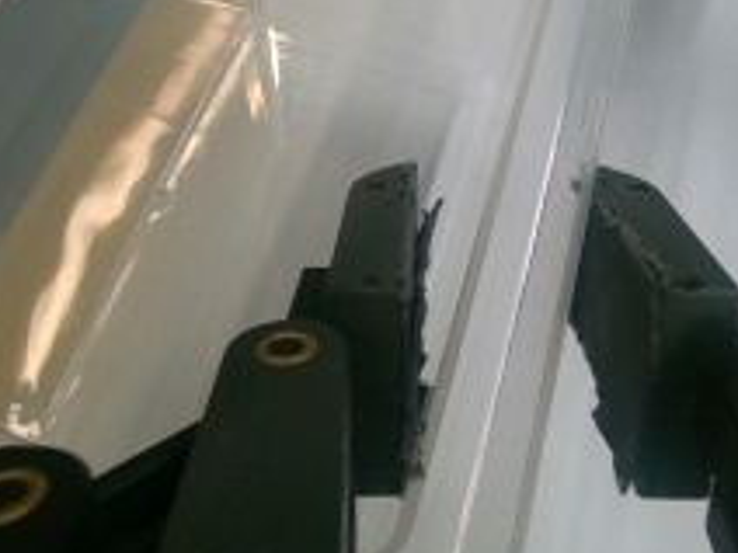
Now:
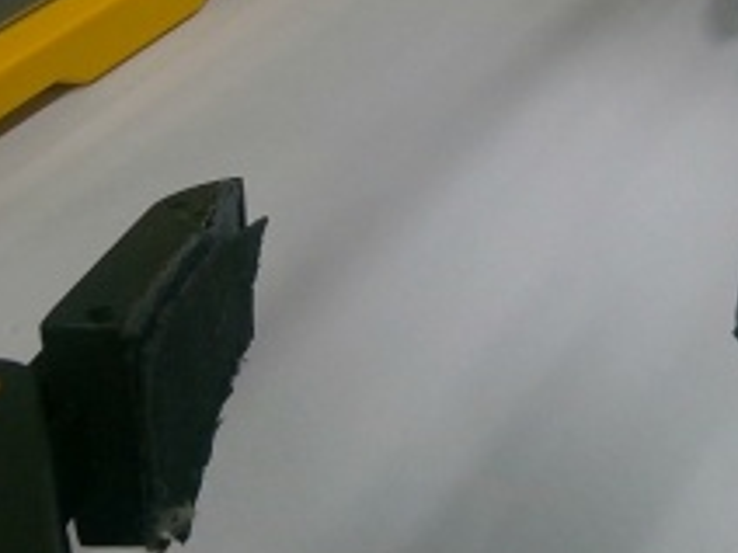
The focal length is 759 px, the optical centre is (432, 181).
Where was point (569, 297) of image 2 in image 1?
out of view
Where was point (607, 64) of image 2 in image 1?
out of view
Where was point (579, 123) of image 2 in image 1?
out of view
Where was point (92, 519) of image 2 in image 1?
on the gripper
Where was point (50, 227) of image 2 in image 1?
out of view
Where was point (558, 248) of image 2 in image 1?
out of view
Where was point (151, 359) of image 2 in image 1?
on the gripper
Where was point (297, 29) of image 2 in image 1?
out of view
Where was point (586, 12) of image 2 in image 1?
out of view
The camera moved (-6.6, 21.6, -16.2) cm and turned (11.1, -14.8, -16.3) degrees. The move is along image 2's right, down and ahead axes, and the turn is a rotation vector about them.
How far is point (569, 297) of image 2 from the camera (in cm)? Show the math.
In image 1: out of view, so can't triangulate
Depth: about 20.8 cm
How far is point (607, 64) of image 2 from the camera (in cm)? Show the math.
In image 1: out of view, so can't triangulate
Depth: about 26.1 cm
